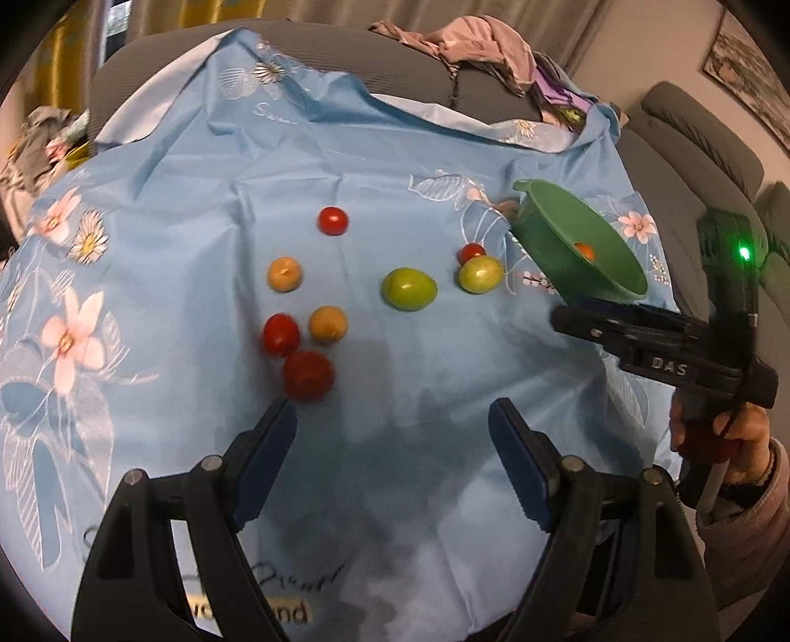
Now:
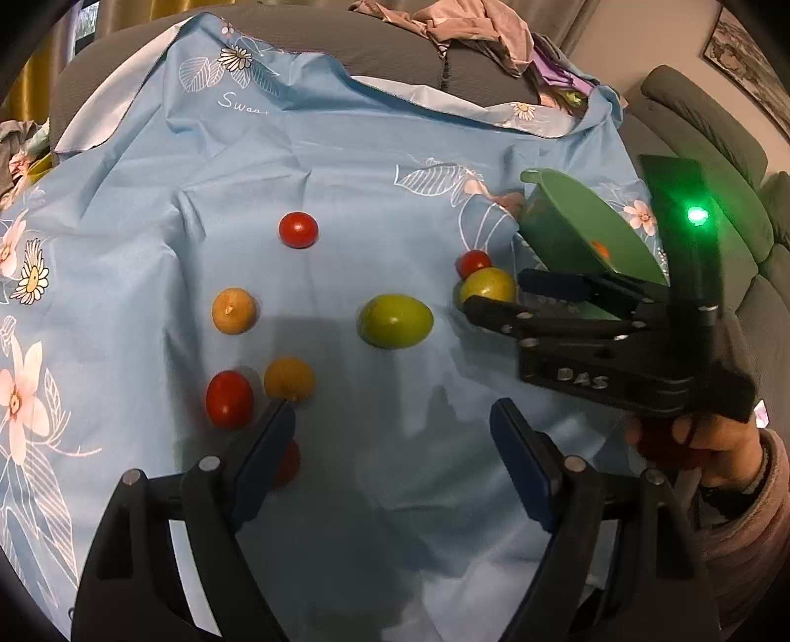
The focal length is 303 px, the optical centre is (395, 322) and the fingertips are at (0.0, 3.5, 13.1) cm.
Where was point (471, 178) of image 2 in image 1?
[473, 187]
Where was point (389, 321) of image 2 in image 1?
[402, 287]
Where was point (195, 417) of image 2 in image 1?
[252, 346]
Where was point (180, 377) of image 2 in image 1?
[244, 316]
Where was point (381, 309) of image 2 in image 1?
[397, 278]
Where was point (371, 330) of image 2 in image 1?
[389, 293]
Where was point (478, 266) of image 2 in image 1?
[474, 255]
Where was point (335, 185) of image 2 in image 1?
[361, 188]
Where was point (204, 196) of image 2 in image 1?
[255, 189]
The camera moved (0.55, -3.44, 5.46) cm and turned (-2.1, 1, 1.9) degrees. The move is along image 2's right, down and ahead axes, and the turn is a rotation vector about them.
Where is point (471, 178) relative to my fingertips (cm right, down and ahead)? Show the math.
Match in image 1: (473, 187)
Lens distortion: too large to triangulate
Depth by eye: about 29.2 cm
Right of the camera: about 8.1 cm
Down from the camera: about -15.5 cm
Offset = (right, down, depth) - fingertips = (8.1, -15.5, 29.2) - (0.0, 3.5, 13.1) = (8.1, -19.0, 16.1) cm
Between the fingers? no
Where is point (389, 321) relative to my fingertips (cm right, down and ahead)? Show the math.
Match in image 1: (402, 287)
Lens distortion: small
With the camera's turn undone = (402, 287) rotated by (2.1, -1, -1.9) degrees = (395, 276)
Shift in y = 276 - 321 = -45 px
Pixels from centre = 276 - 322 = -46 px
Depth = (focal length * move down - pixels from centre * move ahead) / shift = (303 * (-3.44) - (-46) * 5.46) / (-45) = (-1042.32 - (-251.16)) / (-45) = -791.16 / (-45) = 17.6 cm
Right of the camera = (x - centre x) * depth / focal length = (389 - 395) * 17.6 / 303 = -0.3 cm
Down from the camera = (y - centre y) * depth / focal length = (321 - 322) * 17.6 / 303 = -0.1 cm
Offset = (right, down, depth) - fingertips = (-0.3, -0.1, 17.6) - (0.0, 3.5, 13.1) = (-0.3, -3.6, 4.5) cm
Between the fingers? no
